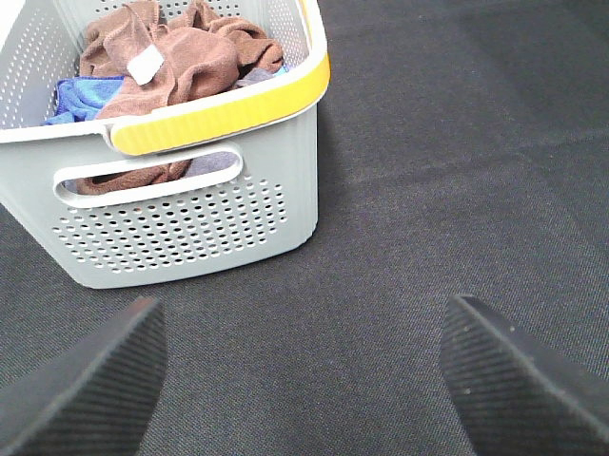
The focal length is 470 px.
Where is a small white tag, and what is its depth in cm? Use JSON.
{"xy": [147, 66], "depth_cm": 44.1}
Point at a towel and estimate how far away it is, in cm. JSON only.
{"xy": [195, 57], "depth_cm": 49.3}
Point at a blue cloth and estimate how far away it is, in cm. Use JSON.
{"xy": [81, 95], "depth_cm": 47.4}
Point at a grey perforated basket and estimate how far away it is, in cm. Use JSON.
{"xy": [191, 218], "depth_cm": 35.9}
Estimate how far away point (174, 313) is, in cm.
40.7
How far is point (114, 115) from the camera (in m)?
0.408
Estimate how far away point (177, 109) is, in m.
0.276
